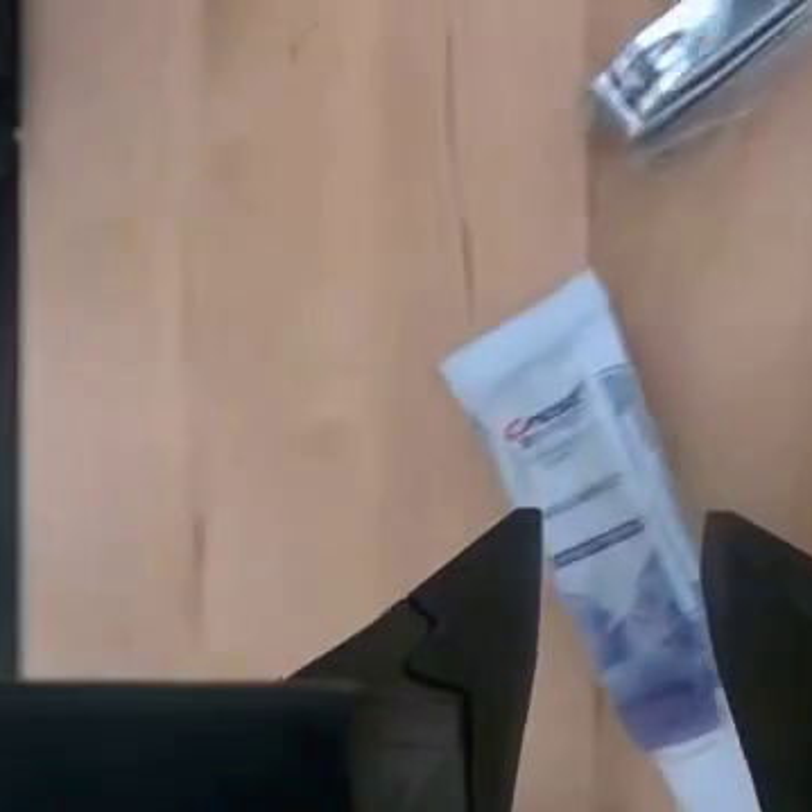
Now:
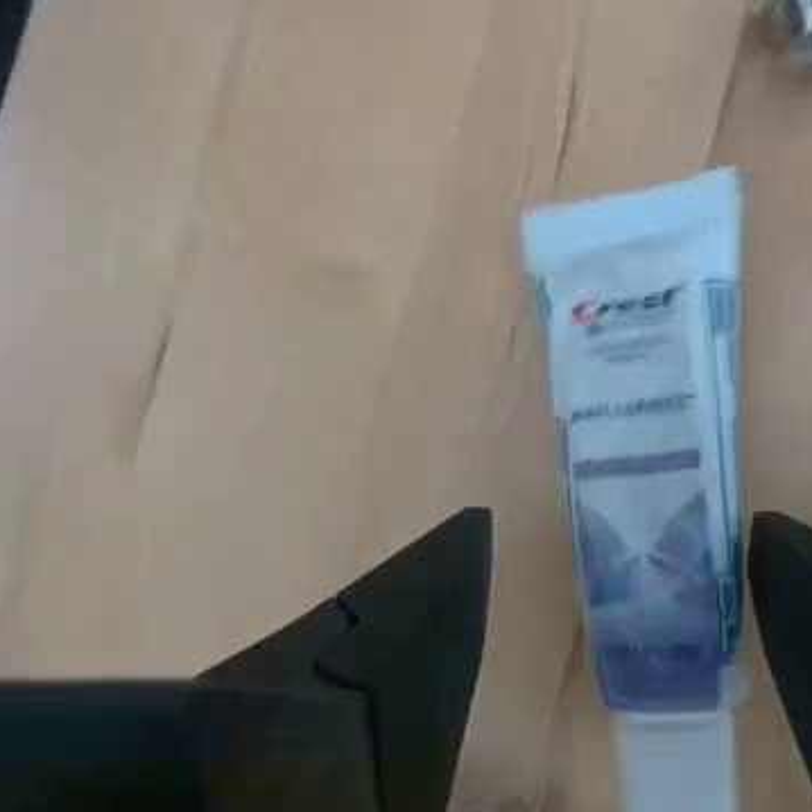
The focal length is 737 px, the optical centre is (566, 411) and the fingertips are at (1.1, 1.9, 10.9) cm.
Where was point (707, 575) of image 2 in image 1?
[680, 617]
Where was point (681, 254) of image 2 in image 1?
[575, 355]
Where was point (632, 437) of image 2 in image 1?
[586, 523]
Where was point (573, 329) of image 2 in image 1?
[511, 446]
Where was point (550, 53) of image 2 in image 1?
[436, 201]
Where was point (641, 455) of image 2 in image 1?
[598, 535]
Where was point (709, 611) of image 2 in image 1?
[689, 647]
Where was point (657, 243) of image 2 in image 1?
[552, 352]
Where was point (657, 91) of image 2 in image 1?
[530, 211]
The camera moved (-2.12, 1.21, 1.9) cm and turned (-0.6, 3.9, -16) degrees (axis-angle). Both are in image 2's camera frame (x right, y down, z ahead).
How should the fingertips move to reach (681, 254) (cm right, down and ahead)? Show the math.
In image 1: (575, 355)
Lens distortion: small
Without the rotation = (575, 355) rotated by (0.6, -3.9, 16) degrees = (542, 345)
Shift in x = 542 − 681 = -139 px
Pixels from centre = 542 − 566 = -24 px
Depth = (focal length × move right − pixels from centre × move ahead) / shift = (737 × (-2.12) − (-24) × 1.9) / (-139) = (-1562.44 − (-45.6)) / (-139) = -1516.84 / (-139) = 10.9 cm
Right of the camera = (x − centre x) × depth / focal length = (681 − 566) × 10.9 / 737 = 1.7 cm
Down from the camera = (y − centre y) × depth / focal length = (254 − 411) × 10.9 / 737 = -2.3 cm
From the fingertips = (right, down, depth) − fingertips = (1.7, -2.3, 10.9) − (1.1, 1.9, 10.9) = (0.6, -4.2, 0.0) cm
Would closing now pinch that exact spot? no
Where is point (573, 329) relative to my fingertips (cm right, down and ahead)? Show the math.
In image 1: (511, 446)
Lens distortion: small
Without the rotation = (511, 446) rotated by (0.6, -3.9, 16) degrees = (454, 415)
Shift in x = 454 − 573 = -119 px
Pixels from centre = 454 − 566 = -112 px
Depth = (focal length × move right − pixels from centre × move ahead) / shift = (737 × (-2.12) − (-112) × 1.9) / (-119) = (-1562.44 − (-212.8)) / (-119) = -1349.64 / (-119) = 11.3 cm
Right of the camera = (x − centre x) × depth / focal length = (573 − 566) × 11.3 / 737 = 0.1 cm
Down from the camera = (y − centre y) × depth / focal length = (329 − 411) × 11.3 / 737 = -1.3 cm
From the fingertips = (right, down, depth) − fingertips = (0.1, -1.3, 11.3) − (1.1, 1.9, 10.9) = (-1.0, -3.2, 0.4) cm
Would closing now pinch that exact spot? no
